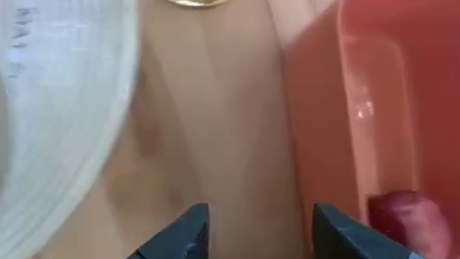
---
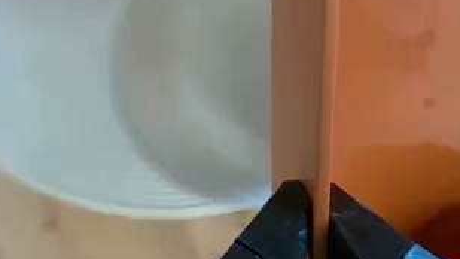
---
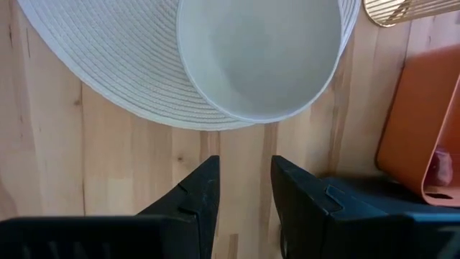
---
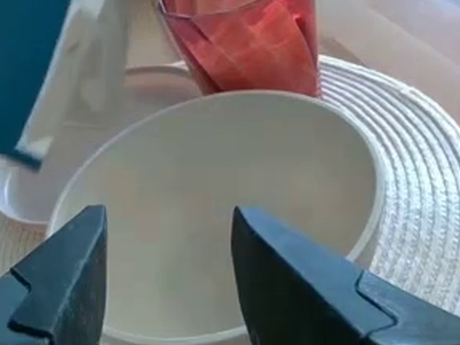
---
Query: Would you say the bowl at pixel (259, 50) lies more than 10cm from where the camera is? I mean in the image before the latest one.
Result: yep
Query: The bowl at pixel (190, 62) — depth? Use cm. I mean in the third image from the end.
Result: It's about 32.8cm away.
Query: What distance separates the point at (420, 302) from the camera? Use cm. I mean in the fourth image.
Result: Close to 7.3cm.
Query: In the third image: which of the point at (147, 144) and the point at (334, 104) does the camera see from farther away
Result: It's the point at (334, 104).
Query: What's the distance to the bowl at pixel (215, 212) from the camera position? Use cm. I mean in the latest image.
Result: It's 29.4cm away.
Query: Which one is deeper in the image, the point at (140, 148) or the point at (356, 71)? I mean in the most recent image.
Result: The point at (356, 71) is further.
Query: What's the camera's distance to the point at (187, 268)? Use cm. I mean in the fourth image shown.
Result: It's 29.0cm away.
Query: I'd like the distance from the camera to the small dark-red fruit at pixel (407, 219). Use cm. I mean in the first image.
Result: 24.6cm from the camera.
